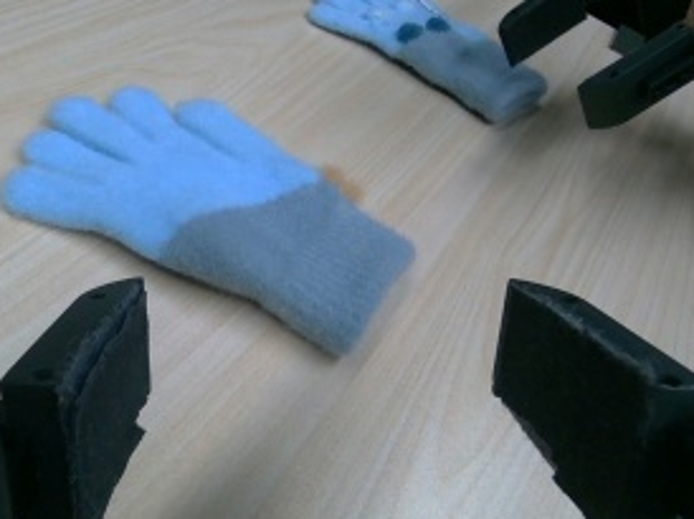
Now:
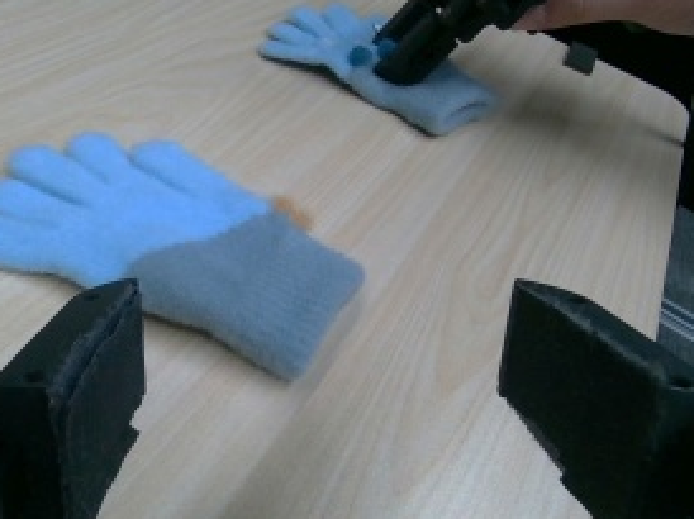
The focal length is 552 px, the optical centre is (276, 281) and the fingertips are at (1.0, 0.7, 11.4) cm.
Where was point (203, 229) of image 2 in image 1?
[252, 195]
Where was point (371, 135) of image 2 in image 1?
[416, 110]
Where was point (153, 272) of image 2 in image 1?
[202, 236]
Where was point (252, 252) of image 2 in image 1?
[303, 222]
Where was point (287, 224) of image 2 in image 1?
[338, 195]
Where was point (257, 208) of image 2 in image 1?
[307, 177]
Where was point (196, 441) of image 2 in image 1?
[242, 414]
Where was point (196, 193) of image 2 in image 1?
[244, 157]
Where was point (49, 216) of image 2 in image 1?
[93, 172]
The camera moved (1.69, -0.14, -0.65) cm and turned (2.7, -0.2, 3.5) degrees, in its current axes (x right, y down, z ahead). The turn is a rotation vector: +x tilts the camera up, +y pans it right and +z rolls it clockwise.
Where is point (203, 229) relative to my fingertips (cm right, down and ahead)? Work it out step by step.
Match in image 1: (252, 195)
Lens distortion: small
With the camera's turn undone = (252, 195) rotated by (-2.7, 0.2, -3.5) degrees = (250, 223)
Disparity in x = 250 - 203 = 47 px
Pixels from centre = 250 - 276 = -26 px
Depth = (focal length * move right - pixels from centre * move ahead) / disparity = (552 * 1.69 - (-26) * (-0.65)) / 47 = (932.88 - 16.9) / 47 = 915.98 / 47 = 19.5 cm
Right of the camera = (x - centre x) * depth / focal length = (203 - 276) * 19.5 / 552 = -2.6 cm
Down from the camera = (y - centre y) * depth / focal length = (229 - 281) * 19.5 / 552 = -1.8 cm
Offset = (right, down, depth) - fingertips = (-2.6, -1.8, 19.5) - (1.0, 0.7, 11.4) = (-3.6, -2.5, 8.1) cm
Is that point where the fingertips would close? no
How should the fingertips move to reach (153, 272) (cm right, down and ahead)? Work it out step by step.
Match in image 1: (202, 236)
Lens distortion: small
With the camera's turn undone = (202, 236) rotated by (-2.7, 0.2, -3.5) degrees = (202, 267)
Disparity in x = 202 - 153 = 49 px
Pixels from centre = 202 - 276 = -74 px
Depth = (focal length * move right - pixels from centre * move ahead) / disparity = (552 * 1.69 - (-74) * (-0.65)) / 49 = (932.88 - 48.1) / 49 = 884.78 / 49 = 18.1 cm
Right of the camera = (x - centre x) * depth / focal length = (153 - 276) * 18.1 / 552 = -4.0 cm
Down from the camera = (y - centre y) * depth / focal length = (272 - 281) * 18.1 / 552 = -0.3 cm
Offset = (right, down, depth) - fingertips = (-4.0, -0.3, 18.1) - (1.0, 0.7, 11.4) = (-5.0, -1.0, 6.7) cm
Is that point where the fingertips would close? no
